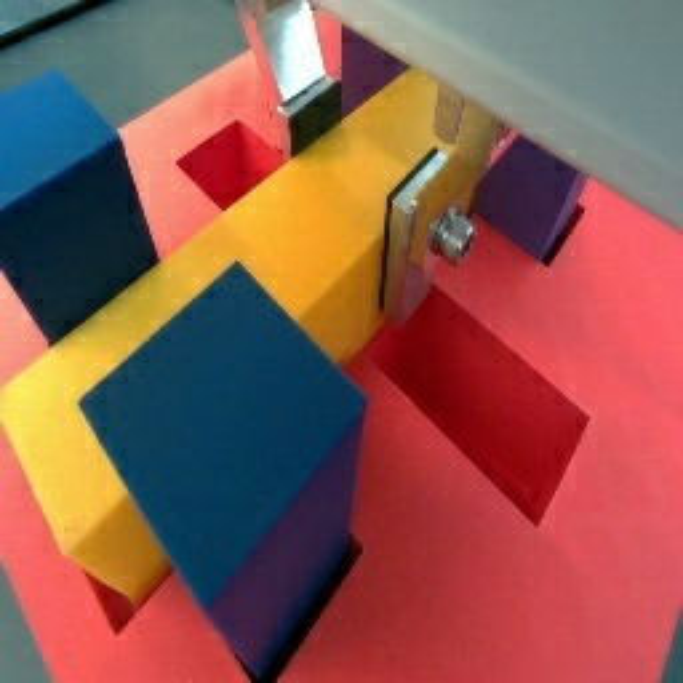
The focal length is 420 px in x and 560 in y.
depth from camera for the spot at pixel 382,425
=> 0.119 m.
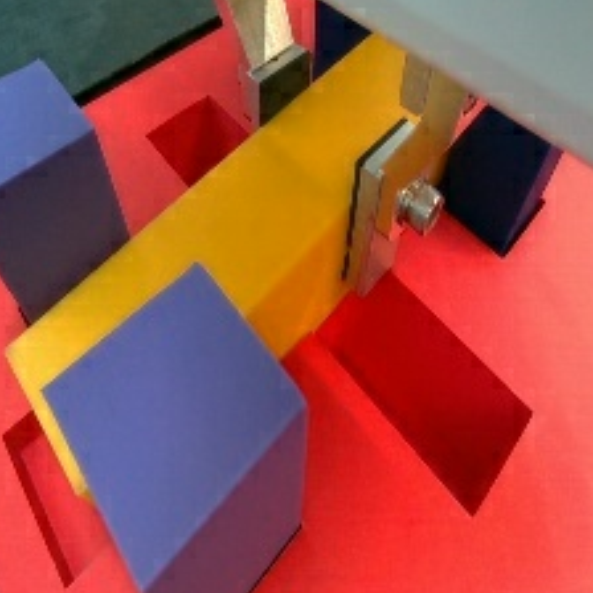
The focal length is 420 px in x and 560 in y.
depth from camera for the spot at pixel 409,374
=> 0.163 m.
